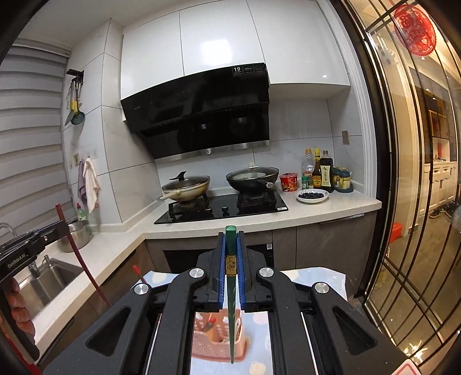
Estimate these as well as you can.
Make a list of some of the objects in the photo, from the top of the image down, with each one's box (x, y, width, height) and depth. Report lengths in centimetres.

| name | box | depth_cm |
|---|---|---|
| black range hood | [121, 63, 148, 98] | 95.0 |
| dark sauce bottle | [312, 148, 10, 41] | 110.6 |
| dark sauce bottle | [320, 151, 14, 42] | 99.8 |
| white towel | [83, 158, 18, 55] | 81.1 |
| black wok | [226, 166, 53, 28] | 94.0 |
| stainless steel pot | [159, 171, 51, 31] | 100.9 |
| black gas stove | [154, 189, 134, 35] | 112.2 |

